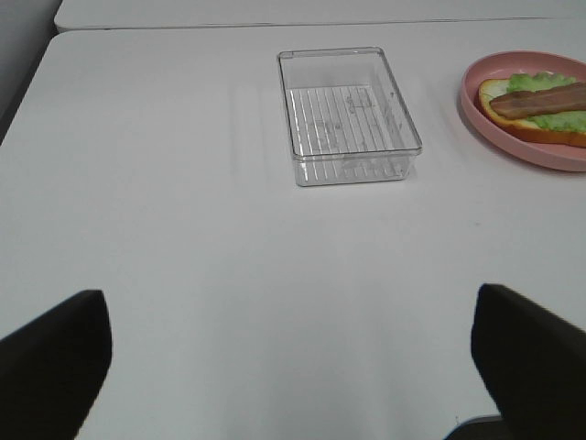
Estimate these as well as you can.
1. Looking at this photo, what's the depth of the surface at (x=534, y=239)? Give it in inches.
17.5
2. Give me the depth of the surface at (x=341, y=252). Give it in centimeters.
43.1
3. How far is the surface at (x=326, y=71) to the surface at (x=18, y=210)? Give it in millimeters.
386
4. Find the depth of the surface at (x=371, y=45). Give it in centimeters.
66.9
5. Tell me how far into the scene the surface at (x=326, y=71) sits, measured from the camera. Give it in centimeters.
58.5
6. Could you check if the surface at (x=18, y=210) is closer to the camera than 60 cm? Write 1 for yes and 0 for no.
1
